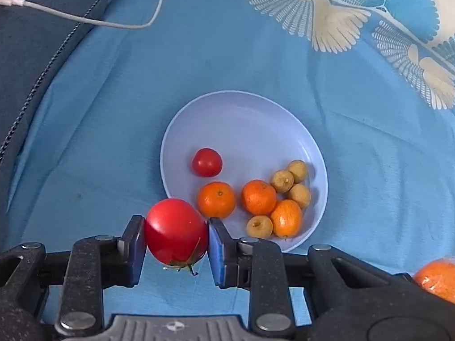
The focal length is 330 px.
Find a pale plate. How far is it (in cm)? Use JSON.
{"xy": [246, 122], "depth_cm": 38.1}
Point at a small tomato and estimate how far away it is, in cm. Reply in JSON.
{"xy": [206, 162], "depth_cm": 33.1}
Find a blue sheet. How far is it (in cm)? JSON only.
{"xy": [389, 203], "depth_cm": 37.5}
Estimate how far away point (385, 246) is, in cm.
34.4
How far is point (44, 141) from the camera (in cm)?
33.1
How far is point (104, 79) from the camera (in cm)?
38.2
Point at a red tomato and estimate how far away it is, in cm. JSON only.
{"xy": [175, 230], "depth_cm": 12.5}
